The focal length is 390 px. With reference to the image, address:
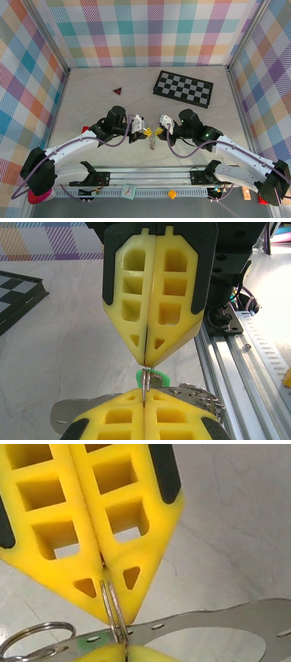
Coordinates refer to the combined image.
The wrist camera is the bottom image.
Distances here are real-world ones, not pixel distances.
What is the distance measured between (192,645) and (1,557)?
21.6cm

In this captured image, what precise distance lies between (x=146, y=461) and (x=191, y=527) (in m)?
0.246

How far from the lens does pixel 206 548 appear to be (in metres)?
0.329

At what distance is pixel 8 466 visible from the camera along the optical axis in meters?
0.091

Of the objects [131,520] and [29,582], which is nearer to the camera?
[131,520]

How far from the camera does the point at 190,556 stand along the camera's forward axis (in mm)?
326

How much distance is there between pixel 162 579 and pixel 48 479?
0.755 ft

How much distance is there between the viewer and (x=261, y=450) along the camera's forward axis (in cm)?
38.1

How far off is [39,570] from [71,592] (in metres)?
0.010

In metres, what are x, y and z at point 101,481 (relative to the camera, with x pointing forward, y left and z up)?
(0.100, 0.012, 0.019)

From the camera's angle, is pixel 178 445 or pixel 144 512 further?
pixel 178 445

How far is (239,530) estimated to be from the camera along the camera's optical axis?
1.104ft

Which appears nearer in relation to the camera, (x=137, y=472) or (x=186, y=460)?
(x=137, y=472)

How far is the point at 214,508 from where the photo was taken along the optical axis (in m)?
0.349

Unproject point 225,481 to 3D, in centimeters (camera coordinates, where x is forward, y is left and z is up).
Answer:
(36.3, -7.5, 6.8)

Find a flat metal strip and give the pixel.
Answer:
[243, 624]

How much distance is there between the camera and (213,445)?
38.8cm

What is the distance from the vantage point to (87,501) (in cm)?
9.6
